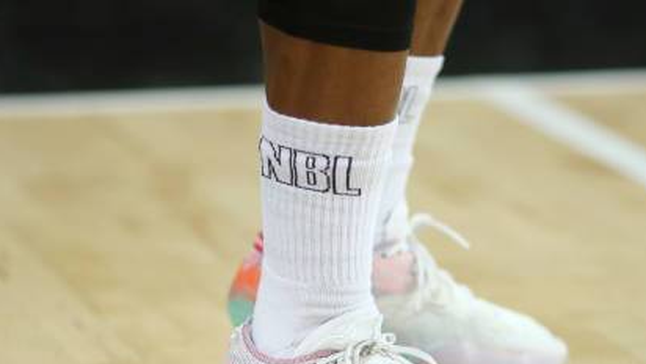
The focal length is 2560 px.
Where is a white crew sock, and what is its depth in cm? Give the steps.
Pixel: (315, 225)
Opposite edges: (293, 353), (334, 124)
Apparent span = √((334 - 293)² + (353 - 124)²) = 233 px
Actual span ≈ 19.8 cm
Depth = focal length · actual span / apparent span = 2560 · 19.8 / 233 = 217.5 cm
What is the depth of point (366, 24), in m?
2.105
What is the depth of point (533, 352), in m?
2.477
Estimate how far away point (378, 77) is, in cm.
213.6
